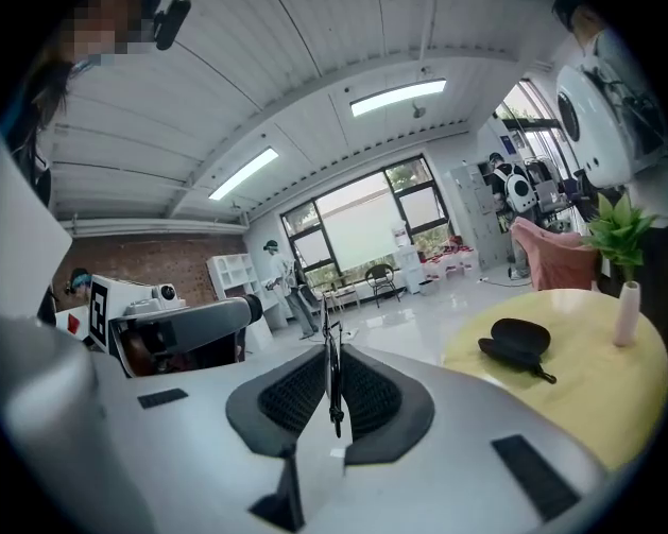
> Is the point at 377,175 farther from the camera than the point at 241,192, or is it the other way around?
point at 377,175
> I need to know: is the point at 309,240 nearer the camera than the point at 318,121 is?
no
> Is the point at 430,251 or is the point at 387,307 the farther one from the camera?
point at 430,251
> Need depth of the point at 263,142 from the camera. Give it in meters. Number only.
1.80
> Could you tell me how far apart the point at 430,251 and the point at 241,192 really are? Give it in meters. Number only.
4.04
